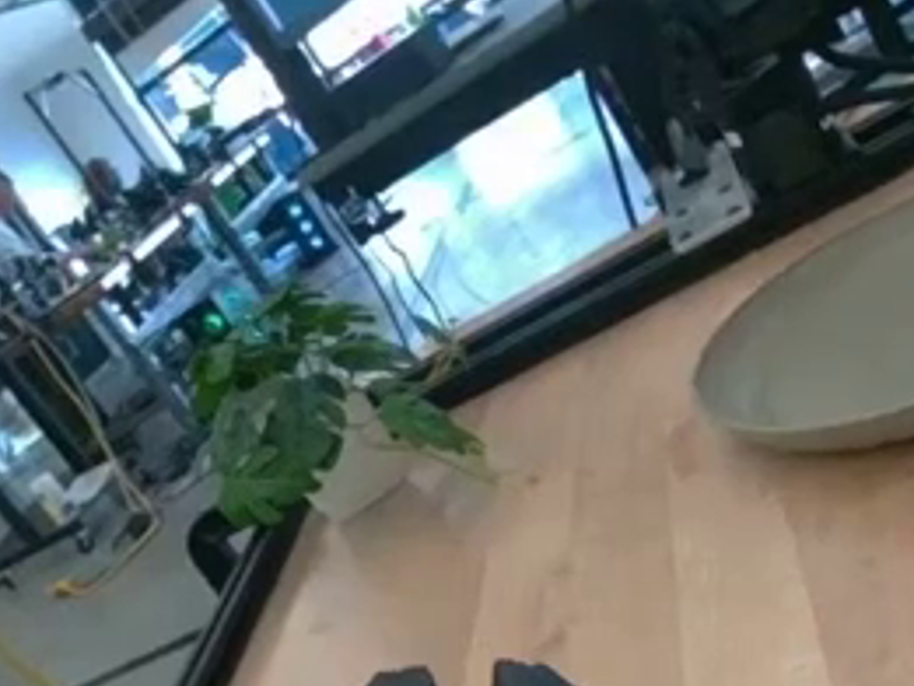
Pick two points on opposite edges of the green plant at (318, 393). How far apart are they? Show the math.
True size ≈ 12.4 cm
Endpoints: (210, 426), (415, 365)
Apparent size = √((415 - 210)² + (426 - 365)²) = 214 px
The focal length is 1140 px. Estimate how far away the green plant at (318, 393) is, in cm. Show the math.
Depth = focal length × true size / apparent size = 1140 × 12.4 / 214 = 66.1 cm
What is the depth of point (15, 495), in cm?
378.5
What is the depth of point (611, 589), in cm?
43.9
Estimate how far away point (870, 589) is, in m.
0.35
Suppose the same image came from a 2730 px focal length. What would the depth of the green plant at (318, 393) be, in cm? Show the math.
Depth = focal length × true size / apparent size = 2730 × 12.4 / 214 = 158.2 cm
